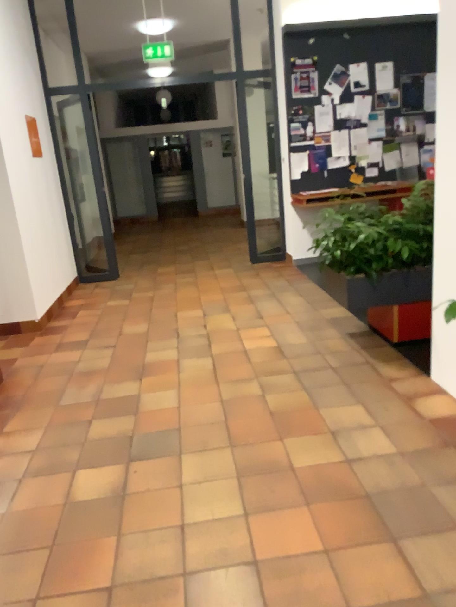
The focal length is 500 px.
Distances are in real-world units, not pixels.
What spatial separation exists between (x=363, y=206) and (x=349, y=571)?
2.63 metres

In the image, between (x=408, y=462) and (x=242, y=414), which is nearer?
(x=408, y=462)

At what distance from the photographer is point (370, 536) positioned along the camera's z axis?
71.2 inches

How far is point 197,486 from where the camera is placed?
220 cm

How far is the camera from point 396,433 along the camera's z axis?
243 cm

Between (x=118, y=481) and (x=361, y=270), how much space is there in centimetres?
199

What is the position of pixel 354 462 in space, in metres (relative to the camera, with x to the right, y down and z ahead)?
(0.57, 0.75, 2.24)

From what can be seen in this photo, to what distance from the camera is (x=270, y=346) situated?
12.1 ft

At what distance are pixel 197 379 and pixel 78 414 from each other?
2.53ft

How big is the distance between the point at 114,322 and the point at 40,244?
44.0 inches

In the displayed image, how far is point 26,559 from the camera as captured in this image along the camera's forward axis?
1855 millimetres

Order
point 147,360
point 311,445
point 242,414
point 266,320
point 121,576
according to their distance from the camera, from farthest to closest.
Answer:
point 266,320 > point 147,360 > point 242,414 > point 311,445 > point 121,576

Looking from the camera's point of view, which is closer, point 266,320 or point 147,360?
point 147,360

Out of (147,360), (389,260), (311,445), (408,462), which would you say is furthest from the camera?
(147,360)

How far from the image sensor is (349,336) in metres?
3.76

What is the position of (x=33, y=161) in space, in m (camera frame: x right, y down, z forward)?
(-1.88, -1.32, 4.82)

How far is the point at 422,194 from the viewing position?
3248 mm

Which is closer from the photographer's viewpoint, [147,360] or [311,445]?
[311,445]

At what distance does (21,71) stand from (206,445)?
4146 mm

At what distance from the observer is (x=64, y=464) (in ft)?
8.03

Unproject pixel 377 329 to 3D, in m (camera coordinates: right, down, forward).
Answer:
(1.10, 0.24, 3.63)

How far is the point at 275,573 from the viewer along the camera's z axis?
1.69 m

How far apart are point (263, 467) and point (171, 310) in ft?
8.74
